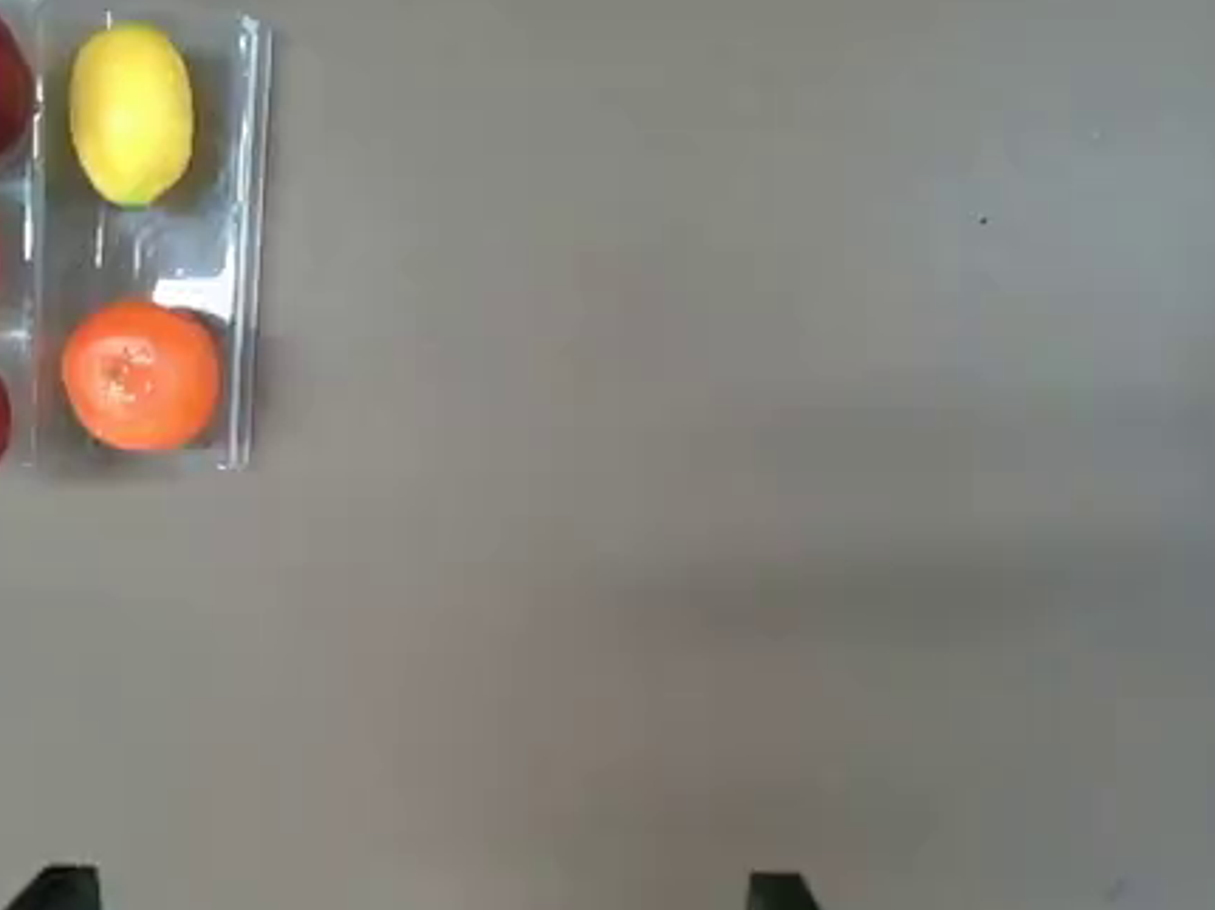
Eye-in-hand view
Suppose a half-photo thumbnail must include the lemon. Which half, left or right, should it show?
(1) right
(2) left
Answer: (2)
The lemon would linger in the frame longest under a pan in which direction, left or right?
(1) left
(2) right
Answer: (1)
